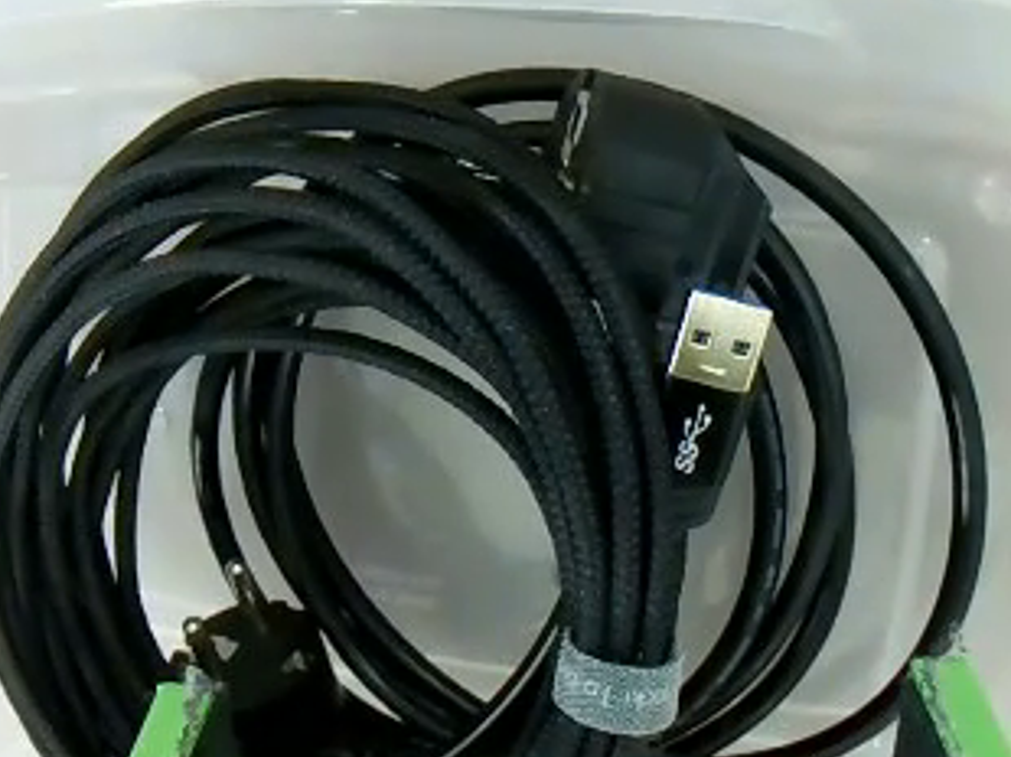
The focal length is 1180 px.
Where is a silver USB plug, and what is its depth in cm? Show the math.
Pixel: (722, 357)
Edges: (710, 385), (731, 299)
Apparent span = √((731 − 710)² + (385 − 299)²) = 89 px
Actual span ≈ 1.4 cm
Depth = focal length × actual span ÷ apparent span = 1180 × 1.4 ÷ 89 = 18.6 cm
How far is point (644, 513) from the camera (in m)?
0.17
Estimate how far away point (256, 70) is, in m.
0.26
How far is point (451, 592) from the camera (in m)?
0.28
